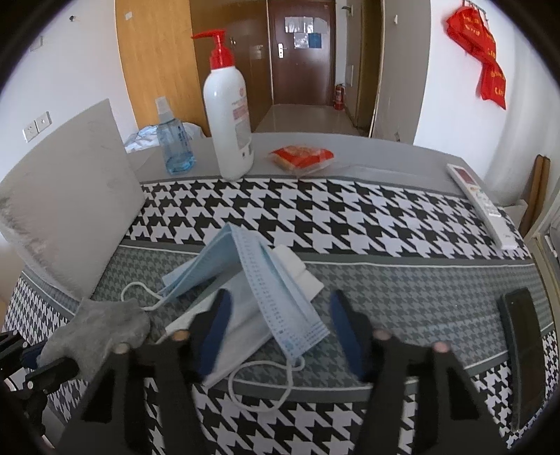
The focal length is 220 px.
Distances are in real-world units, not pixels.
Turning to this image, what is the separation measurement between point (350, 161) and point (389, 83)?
1.562 meters

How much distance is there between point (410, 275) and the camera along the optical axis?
16.7 cm

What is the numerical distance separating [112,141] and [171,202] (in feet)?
0.383

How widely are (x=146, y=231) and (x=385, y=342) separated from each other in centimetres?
25.9

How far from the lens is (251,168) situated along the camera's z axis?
29.4cm

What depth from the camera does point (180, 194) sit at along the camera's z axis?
0.868ft

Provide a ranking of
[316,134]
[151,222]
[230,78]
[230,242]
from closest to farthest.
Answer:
[230,242]
[230,78]
[151,222]
[316,134]

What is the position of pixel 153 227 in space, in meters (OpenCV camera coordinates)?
(-0.152, -0.013, 0.226)

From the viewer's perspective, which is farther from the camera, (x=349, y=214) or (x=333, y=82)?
(x=333, y=82)

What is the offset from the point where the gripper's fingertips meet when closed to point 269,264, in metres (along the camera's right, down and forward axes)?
(-0.008, -0.019, 0.008)

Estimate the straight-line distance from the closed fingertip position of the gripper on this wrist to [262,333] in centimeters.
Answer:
3.4

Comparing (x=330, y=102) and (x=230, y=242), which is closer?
(x=230, y=242)

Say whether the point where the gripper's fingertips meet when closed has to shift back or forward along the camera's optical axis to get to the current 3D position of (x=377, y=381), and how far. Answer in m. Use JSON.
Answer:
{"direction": "back", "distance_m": 0.077}

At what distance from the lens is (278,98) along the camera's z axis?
307.4 cm

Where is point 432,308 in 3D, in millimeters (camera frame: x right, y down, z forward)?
(131, 61, 143)

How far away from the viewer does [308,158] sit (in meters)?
0.257

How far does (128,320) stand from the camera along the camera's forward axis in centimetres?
13.6

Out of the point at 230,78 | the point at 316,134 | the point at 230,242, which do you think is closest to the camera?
the point at 230,242

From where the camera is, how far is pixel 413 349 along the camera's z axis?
0.212 ft

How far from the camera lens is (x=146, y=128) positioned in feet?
3.826

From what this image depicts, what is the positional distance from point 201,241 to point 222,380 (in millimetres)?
134

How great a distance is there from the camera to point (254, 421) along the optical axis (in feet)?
0.332

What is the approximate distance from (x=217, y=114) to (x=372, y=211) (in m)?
0.205

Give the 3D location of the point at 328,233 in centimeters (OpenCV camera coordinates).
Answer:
(4.6, -0.5, 20.6)

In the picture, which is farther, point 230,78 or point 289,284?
point 230,78

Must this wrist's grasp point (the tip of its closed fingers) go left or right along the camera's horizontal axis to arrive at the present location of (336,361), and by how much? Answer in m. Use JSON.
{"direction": "right", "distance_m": 0.038}

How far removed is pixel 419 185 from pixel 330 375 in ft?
0.901
